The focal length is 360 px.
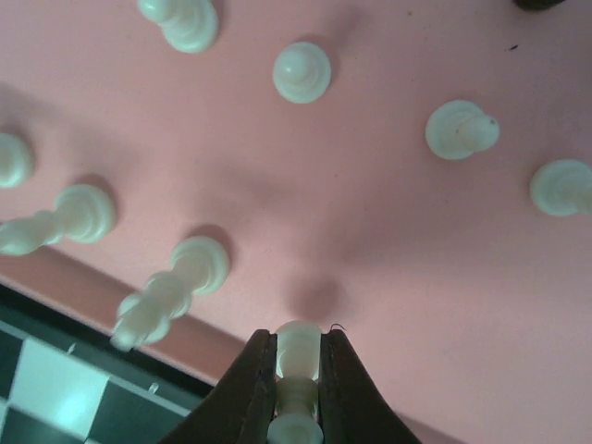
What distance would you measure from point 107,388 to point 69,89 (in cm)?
10.1

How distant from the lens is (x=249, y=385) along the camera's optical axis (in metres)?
0.064

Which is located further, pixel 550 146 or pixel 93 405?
pixel 93 405

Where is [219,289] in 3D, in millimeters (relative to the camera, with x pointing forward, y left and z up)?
(125, 27, -24)

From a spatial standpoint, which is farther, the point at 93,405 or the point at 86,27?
the point at 93,405

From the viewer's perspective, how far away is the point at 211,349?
126 mm

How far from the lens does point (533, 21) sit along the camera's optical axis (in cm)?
9.2

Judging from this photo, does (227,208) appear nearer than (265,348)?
No

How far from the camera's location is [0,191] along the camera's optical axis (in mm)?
124

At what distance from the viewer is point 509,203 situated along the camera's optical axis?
0.106 metres

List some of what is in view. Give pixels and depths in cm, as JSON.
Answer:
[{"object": "pink tray", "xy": [398, 258], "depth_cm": 11.4}]

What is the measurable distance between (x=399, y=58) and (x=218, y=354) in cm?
10.9

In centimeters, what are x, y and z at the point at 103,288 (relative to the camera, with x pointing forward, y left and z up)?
(12.6, 6.8, -2.3)

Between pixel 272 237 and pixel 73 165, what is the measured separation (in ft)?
0.229

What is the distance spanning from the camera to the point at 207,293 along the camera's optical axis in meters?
0.118

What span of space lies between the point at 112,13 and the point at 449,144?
0.103 metres

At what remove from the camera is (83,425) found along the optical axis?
0.132 m

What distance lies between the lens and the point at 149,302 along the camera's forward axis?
8.5 cm
